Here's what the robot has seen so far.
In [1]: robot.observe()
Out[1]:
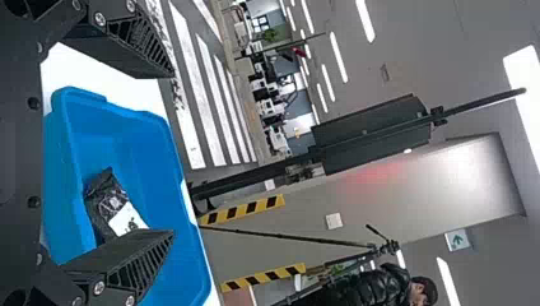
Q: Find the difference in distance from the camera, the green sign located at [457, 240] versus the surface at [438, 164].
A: 0.90 metres
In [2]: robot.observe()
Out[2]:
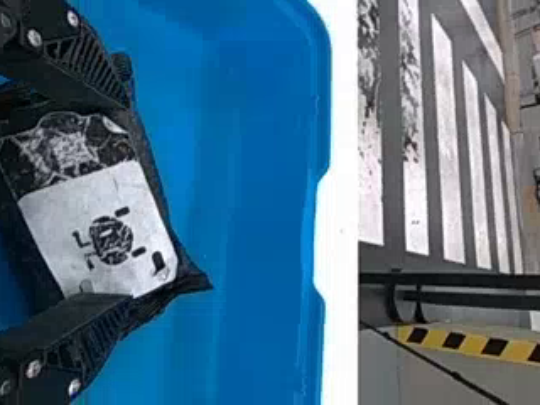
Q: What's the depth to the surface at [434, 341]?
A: 2.06 metres
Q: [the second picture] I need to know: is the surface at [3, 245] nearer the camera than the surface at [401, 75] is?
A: Yes
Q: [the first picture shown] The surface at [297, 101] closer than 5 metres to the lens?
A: No
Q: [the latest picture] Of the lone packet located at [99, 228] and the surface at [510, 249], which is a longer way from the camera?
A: The surface at [510, 249]
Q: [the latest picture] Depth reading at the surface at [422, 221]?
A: 2.69 metres
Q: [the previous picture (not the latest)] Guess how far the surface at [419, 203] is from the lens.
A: 2.37 metres
